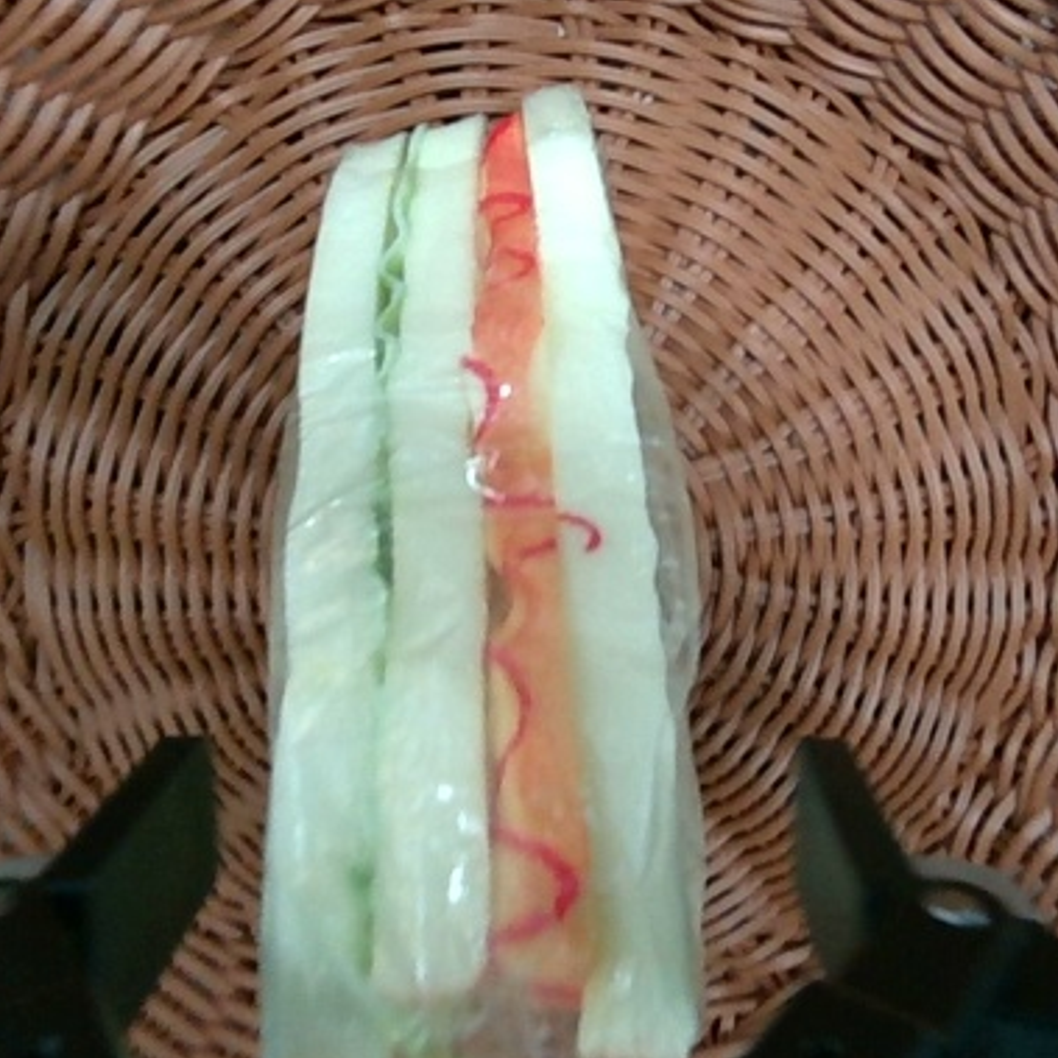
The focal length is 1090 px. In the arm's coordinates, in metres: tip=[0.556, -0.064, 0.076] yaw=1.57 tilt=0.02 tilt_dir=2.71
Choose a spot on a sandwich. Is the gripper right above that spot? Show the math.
Sandwich: at (489, 629)
Spot straight below the gripper: (513, 766)
Offset right in the image ≈ 0.000 m
Offset up in the image ≈ 0.032 m
Image right, in the arm's axes = (cos(yaw), sin(yaw)) = (cos(1.57), sin(1.57)) = (0.001, 1.000)
Image up, in the arm's axes = (-sin(yaw), cos(yaw)) = (-1.000, 0.001)
Move = offset right × image right + offset up × image up = 0.000 × (0.001, 1.000) + 0.032 × (-1.000, 0.001) = (-0.032, 0.000) m
Goal = tip + move = (0.556, -0.064) + (-0.032, 0.000) = (0.524, -0.064) m
Distance to move = √((-0.032)² + 0.000²) = 0.032 m
Lined up (within 0.02 m)? 0.032 ≥ 0.02, so no
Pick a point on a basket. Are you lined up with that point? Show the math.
Basket: at (1034, 378)
Spot straight below the gripper: (513, 766)
Offset right in the image ≈ 0.104 m
Offset up in the image ≈ 0.050 m
Image right, in the arm's axes = (cos(yaw), sin(yaw)) = (cos(1.57), sin(1.57)) = (0.001, 1.000)
Image up, in the arm's axes = (-sin(yaw), cos(yaw)) = (-1.000, 0.001)
Move = offset right × image right + offset up × image up = 0.104 × (0.001, 1.000) + 0.050 × (-1.000, 0.001) = (-0.050, 0.104) m
Goal = tip + move = (0.556, -0.064) + (-0.050, 0.104) = (0.506, 0.040) m
Distance to move = √((-0.050)² + 0.104²) = 0.115 m
Lined up (within 0.02 m)? 0.115 ≥ 0.02, so no
